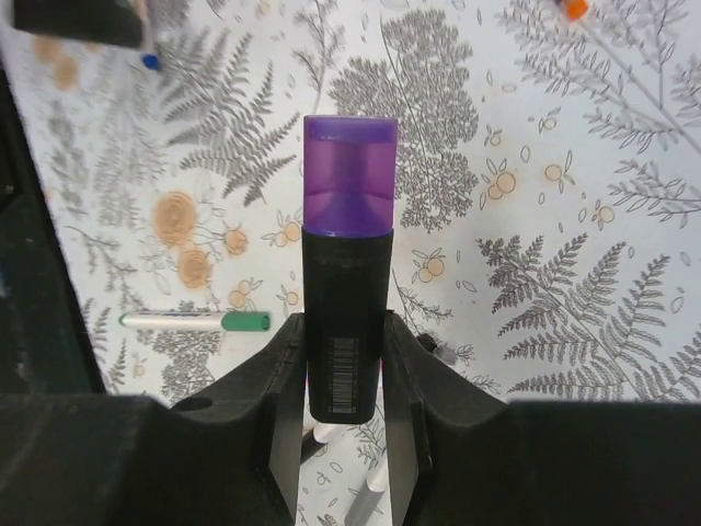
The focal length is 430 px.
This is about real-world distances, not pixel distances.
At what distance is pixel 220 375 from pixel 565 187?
24.3cm

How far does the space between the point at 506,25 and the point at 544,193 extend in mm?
97

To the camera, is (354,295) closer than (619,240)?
Yes

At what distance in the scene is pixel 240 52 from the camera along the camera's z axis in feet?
0.975

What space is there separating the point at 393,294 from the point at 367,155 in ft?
0.463

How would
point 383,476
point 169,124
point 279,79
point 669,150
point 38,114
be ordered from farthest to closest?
point 38,114 > point 169,124 > point 279,79 > point 383,476 > point 669,150

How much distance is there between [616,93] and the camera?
8.55 inches

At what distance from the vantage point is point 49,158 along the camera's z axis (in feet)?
1.187

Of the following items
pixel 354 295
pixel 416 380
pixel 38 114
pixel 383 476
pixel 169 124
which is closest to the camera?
pixel 416 380

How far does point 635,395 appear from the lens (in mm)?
210

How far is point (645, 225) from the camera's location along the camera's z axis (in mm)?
211

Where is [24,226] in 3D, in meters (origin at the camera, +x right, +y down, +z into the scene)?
(-0.285, -0.036, 0.371)

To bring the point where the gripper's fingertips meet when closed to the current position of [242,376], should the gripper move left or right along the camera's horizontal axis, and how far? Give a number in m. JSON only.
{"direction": "left", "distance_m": 0.022}

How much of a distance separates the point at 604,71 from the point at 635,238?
0.087 meters

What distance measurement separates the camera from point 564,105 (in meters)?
0.225

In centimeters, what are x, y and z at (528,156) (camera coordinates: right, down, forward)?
(9.6, -6.0, 23.1)

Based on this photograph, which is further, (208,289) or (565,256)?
(208,289)

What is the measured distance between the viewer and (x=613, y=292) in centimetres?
21.5

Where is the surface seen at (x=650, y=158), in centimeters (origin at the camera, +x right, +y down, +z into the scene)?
(14.8, -5.4, 21.1)

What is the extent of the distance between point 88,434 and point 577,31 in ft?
0.898

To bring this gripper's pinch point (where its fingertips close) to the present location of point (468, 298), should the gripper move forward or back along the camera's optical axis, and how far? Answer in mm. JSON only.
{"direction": "forward", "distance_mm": 90}

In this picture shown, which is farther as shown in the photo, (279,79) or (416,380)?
(279,79)

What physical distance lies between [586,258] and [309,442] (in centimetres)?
18.8

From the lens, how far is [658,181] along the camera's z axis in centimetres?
21.0

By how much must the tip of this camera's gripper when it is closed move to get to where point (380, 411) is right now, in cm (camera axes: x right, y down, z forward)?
(1.9, 6.6, 10.6)

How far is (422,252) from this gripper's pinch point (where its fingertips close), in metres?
0.112

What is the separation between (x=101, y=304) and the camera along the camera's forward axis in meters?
0.336
